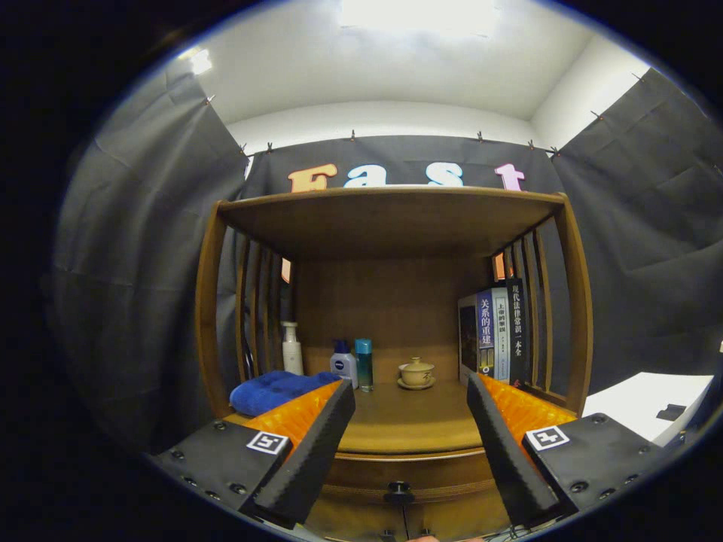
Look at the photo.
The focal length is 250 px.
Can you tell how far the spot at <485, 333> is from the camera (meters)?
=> 0.443 meters.
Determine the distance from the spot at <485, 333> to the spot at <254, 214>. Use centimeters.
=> 51.4 centimeters.
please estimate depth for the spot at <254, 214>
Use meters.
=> 0.401 meters.
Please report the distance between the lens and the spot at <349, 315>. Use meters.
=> 0.655 meters.
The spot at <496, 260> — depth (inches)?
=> 23.7 inches.
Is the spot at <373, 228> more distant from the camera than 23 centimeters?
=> Yes.
